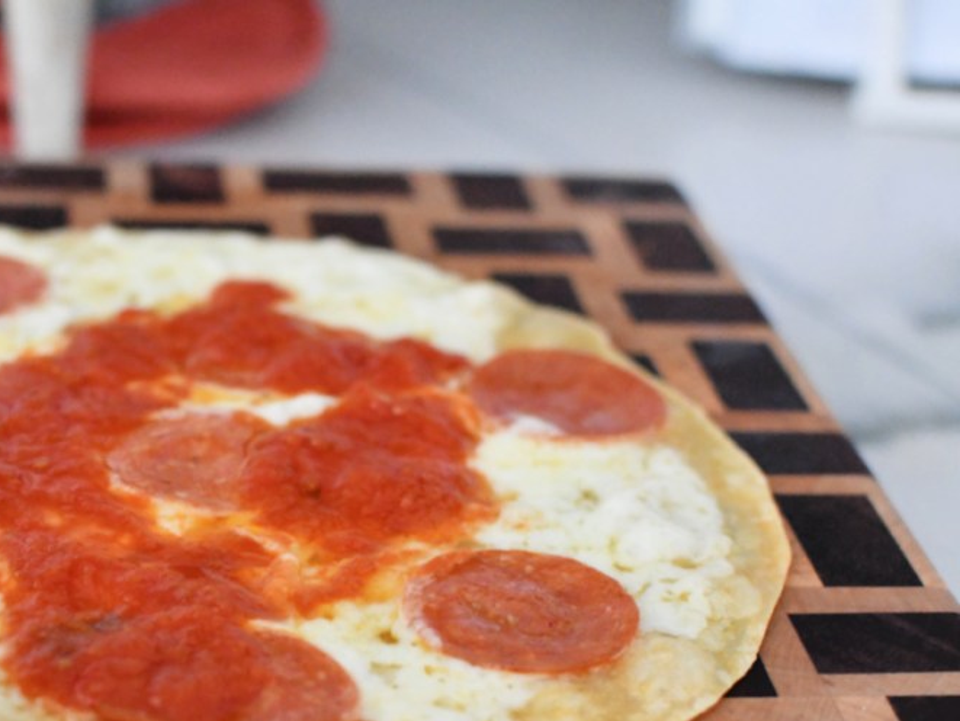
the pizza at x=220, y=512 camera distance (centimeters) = 56.6
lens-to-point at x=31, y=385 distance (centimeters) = 60.4
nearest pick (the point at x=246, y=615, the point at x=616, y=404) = point at x=246, y=615
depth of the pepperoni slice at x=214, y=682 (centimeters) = 50.6
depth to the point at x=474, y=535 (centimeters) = 56.4
